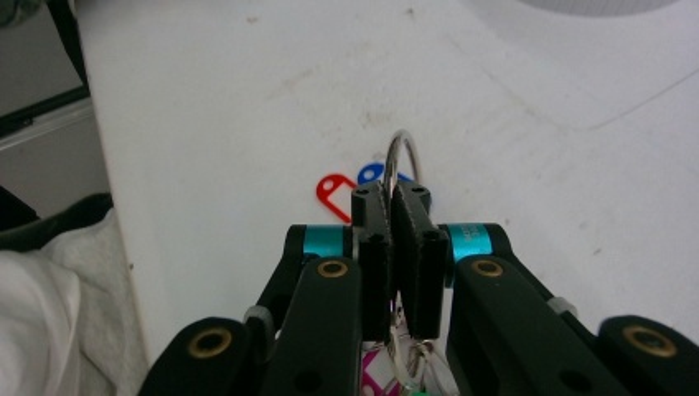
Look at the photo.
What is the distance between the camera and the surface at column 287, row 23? 305 mm
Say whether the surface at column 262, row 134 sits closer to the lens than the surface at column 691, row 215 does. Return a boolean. false
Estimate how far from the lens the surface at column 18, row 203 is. 449 mm
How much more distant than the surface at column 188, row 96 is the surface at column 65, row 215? 119 mm
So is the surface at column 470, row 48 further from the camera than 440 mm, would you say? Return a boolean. false
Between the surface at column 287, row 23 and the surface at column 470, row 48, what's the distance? 153 mm
